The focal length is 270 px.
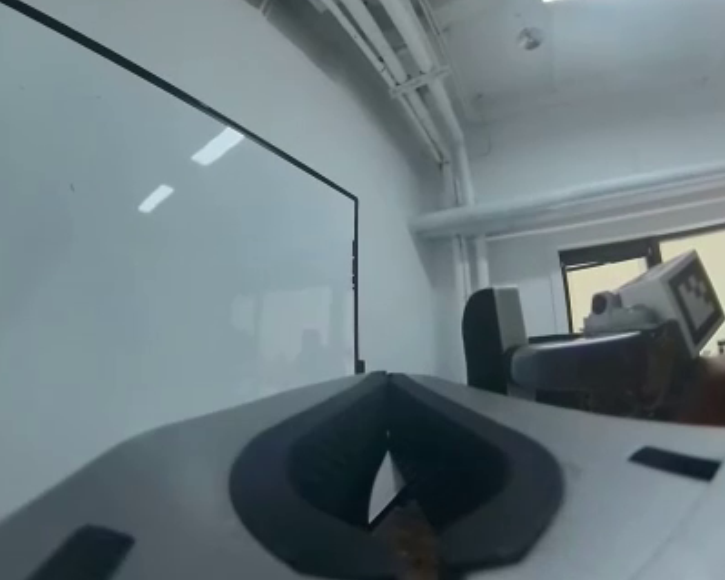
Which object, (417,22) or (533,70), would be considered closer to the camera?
(417,22)

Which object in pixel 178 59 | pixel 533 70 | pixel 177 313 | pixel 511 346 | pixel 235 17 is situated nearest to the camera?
pixel 511 346

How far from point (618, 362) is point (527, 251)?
2409mm

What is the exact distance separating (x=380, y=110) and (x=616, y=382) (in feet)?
7.762

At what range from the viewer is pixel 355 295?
39.31 inches

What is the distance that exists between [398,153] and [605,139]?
1963 millimetres

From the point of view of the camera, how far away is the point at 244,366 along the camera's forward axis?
631 millimetres

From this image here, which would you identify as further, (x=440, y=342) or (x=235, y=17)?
(x=440, y=342)

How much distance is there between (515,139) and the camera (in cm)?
206.4

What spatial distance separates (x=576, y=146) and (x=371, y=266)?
2.163m

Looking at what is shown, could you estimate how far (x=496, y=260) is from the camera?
7.355 ft

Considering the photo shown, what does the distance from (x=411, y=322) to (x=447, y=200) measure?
1.148m

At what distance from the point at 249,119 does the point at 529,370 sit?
4.067 feet

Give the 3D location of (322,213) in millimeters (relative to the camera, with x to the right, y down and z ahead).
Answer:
(-134, -247, 870)

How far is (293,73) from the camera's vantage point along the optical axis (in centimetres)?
114.4

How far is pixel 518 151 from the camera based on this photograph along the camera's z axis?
2.046 metres

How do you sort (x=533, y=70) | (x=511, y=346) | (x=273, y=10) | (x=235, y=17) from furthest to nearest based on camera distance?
(x=533, y=70) > (x=273, y=10) > (x=235, y=17) > (x=511, y=346)

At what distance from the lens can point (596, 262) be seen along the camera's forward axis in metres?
1.920

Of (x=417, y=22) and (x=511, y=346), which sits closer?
(x=511, y=346)

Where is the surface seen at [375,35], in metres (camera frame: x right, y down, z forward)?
(0.042, -1.424, 1.140)

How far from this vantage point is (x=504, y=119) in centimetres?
211.3

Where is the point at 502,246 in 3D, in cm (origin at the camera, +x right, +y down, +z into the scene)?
(124.1, -35.9, 222.5)

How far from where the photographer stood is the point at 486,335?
160 millimetres
